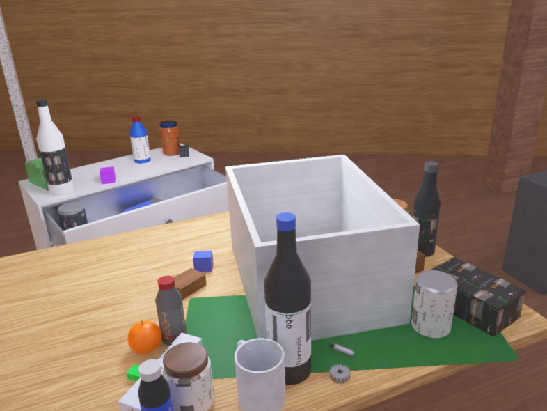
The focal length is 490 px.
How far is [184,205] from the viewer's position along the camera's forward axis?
1598mm

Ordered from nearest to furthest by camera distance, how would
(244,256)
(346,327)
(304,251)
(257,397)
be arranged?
(257,397), (304,251), (346,327), (244,256)

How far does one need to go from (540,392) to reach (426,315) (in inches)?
41.96

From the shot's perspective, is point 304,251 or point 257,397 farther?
point 304,251

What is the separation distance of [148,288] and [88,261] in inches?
8.58

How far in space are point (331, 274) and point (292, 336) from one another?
0.146 metres

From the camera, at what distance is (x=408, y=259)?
2.991 feet

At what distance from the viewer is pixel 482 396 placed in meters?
1.662

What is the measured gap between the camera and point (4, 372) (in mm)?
893

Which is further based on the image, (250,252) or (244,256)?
(244,256)

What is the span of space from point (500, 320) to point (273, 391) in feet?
1.520

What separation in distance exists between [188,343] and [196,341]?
3.77 inches

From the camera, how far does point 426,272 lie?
3.097 ft

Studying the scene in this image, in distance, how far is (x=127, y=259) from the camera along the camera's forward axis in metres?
1.241

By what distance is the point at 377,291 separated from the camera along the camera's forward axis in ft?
3.041

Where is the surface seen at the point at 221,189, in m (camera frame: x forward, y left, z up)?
(1.669, 0.175, 0.052)

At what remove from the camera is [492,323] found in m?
0.925

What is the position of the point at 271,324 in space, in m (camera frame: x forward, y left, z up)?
(0.801, 0.003, -0.193)

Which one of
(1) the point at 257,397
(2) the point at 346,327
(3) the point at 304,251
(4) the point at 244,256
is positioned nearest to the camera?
(1) the point at 257,397

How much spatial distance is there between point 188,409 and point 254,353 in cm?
13.3

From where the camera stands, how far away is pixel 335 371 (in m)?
0.850

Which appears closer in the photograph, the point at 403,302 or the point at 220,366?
the point at 220,366

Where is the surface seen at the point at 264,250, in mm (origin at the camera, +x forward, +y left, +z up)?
(838, 15, -76)
